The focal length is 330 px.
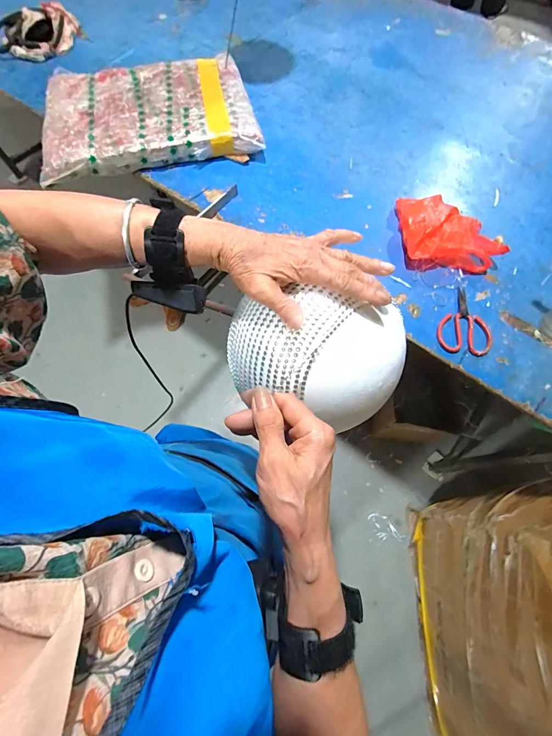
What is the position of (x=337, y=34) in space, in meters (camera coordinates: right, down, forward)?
(0.206, -1.125, 1.128)

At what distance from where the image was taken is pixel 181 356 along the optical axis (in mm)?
1464

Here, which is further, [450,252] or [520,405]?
[450,252]

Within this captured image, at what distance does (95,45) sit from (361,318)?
1470mm

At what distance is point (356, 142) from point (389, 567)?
52.92 inches

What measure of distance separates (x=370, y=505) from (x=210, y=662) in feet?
3.78

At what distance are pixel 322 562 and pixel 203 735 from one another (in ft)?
0.33

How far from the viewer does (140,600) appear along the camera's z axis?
0.631 feet

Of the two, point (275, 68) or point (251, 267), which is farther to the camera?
point (275, 68)

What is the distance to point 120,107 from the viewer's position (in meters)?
0.85

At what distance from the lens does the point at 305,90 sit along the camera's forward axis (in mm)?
981

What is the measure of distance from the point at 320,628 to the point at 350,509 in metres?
1.07

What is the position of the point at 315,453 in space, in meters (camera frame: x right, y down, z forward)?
(0.027, 0.059, 0.232)

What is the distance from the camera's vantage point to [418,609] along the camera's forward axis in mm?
1094

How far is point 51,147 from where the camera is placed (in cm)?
80.1

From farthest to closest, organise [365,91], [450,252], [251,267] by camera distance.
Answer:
[365,91]
[450,252]
[251,267]

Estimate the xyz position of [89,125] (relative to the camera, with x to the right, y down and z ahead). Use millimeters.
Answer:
(-459, -596, 821)

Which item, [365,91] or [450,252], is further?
[365,91]

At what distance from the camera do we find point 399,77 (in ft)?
3.33

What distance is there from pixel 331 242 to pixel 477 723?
3.389 feet

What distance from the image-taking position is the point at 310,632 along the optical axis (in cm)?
22.6

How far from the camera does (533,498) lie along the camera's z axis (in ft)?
2.58

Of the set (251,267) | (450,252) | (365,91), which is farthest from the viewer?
(365,91)
